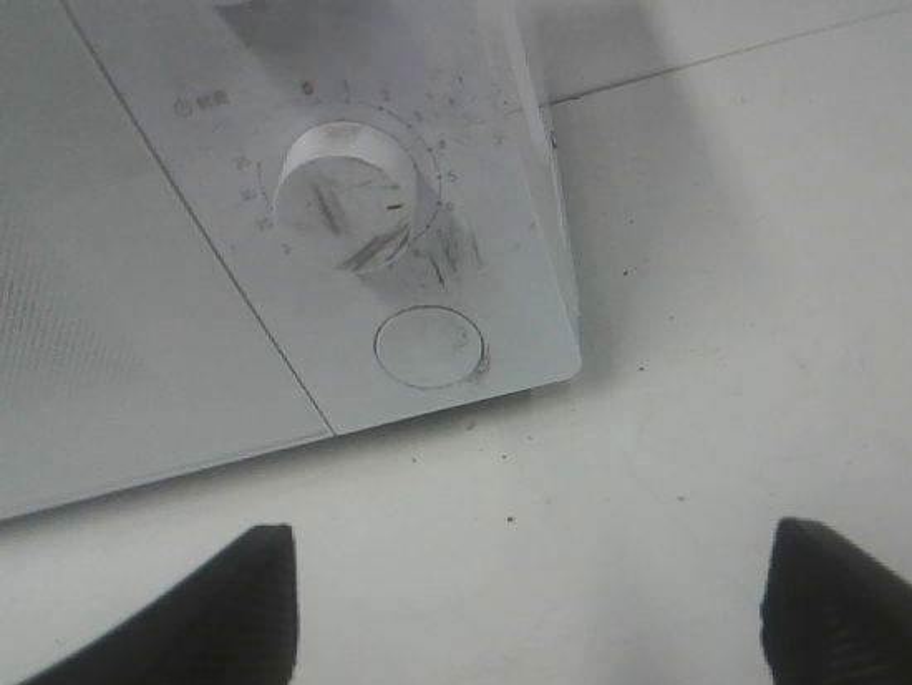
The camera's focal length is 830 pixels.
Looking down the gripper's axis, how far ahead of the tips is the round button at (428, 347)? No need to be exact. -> Something like 15 centimeters.
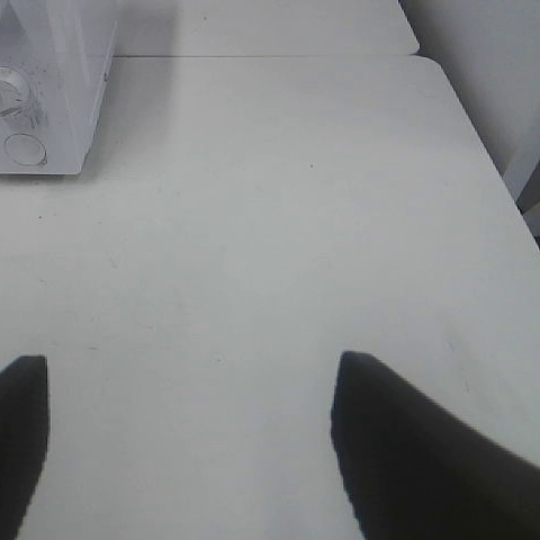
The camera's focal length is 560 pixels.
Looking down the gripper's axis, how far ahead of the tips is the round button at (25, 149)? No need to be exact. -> Something like 41 centimeters.
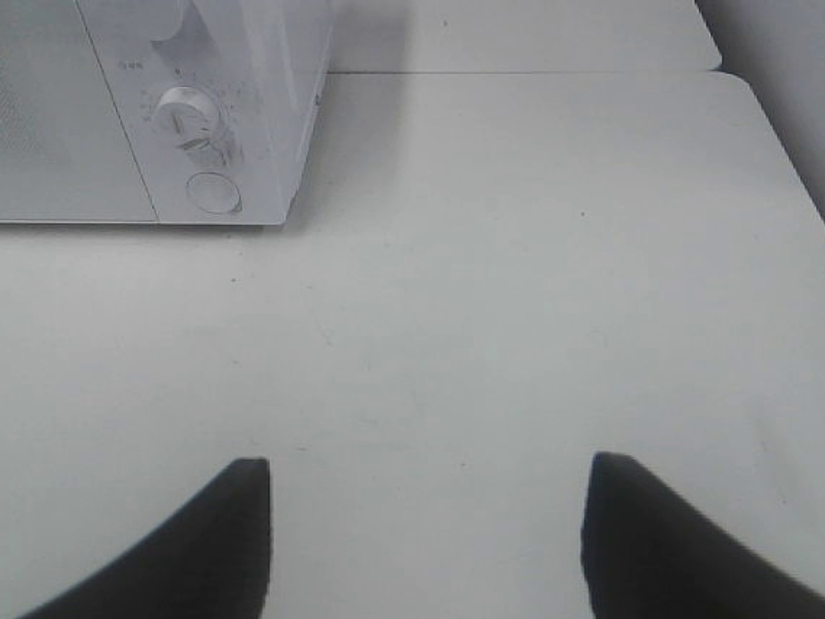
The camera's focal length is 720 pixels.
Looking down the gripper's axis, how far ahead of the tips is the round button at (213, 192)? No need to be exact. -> Something like 41 centimeters.
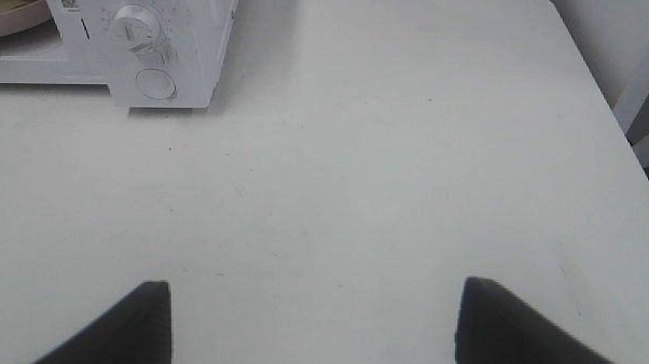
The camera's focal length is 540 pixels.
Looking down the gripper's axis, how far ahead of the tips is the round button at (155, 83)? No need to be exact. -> Something like 41 centimeters.
